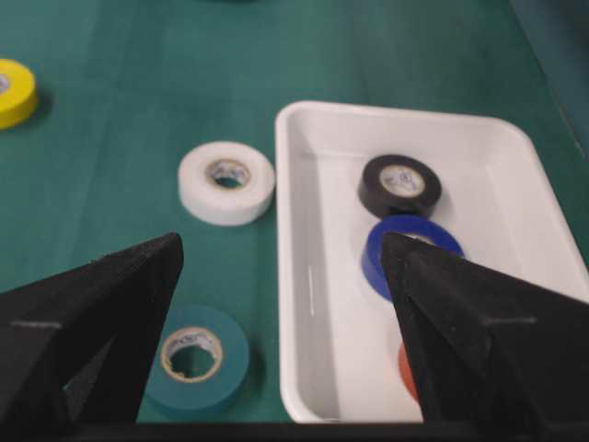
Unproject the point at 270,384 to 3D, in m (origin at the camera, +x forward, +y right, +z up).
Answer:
(0.378, -0.013, -0.098)

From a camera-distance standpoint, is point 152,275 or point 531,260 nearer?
point 152,275

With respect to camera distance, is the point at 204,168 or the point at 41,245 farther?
the point at 204,168

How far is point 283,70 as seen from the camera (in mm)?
596

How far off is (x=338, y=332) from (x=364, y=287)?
0.05m

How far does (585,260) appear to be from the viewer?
1.599 ft

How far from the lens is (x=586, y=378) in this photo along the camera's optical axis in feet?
0.26

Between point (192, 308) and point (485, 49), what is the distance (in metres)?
0.48

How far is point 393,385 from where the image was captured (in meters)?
0.39

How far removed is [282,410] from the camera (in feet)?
1.21

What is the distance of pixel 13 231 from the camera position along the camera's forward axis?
1.401ft

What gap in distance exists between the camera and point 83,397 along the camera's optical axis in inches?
4.67

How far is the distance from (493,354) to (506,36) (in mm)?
696

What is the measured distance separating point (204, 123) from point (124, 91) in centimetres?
8.2

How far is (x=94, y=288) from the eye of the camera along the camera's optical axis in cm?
10.7

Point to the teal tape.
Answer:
(230,369)

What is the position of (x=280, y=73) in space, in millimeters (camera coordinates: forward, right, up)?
(592, -10, 155)

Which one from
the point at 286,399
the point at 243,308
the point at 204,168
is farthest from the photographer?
the point at 204,168
